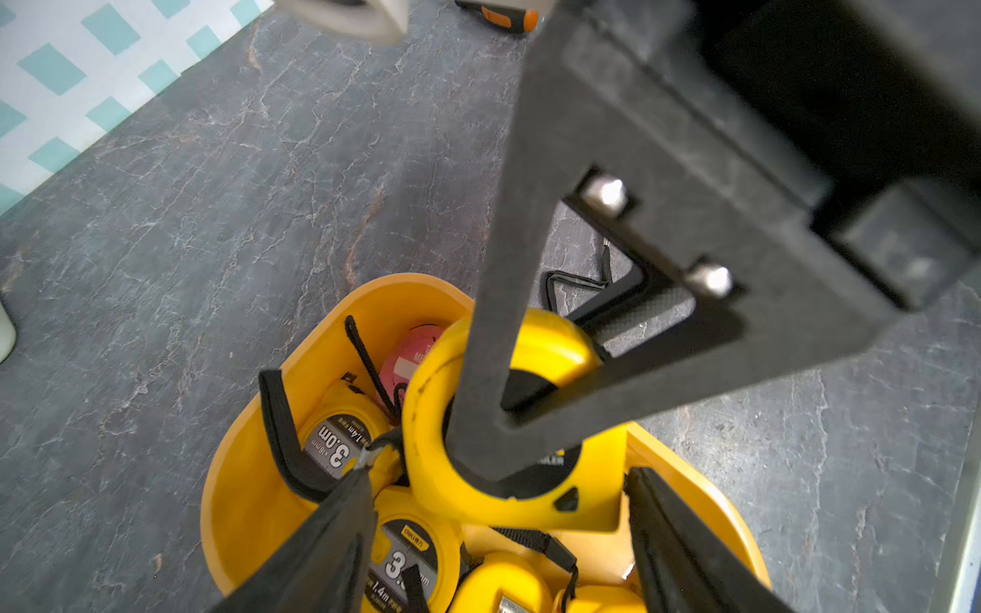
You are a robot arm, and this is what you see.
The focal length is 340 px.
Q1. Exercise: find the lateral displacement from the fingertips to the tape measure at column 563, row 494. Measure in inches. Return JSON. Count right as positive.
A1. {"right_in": 0.7}

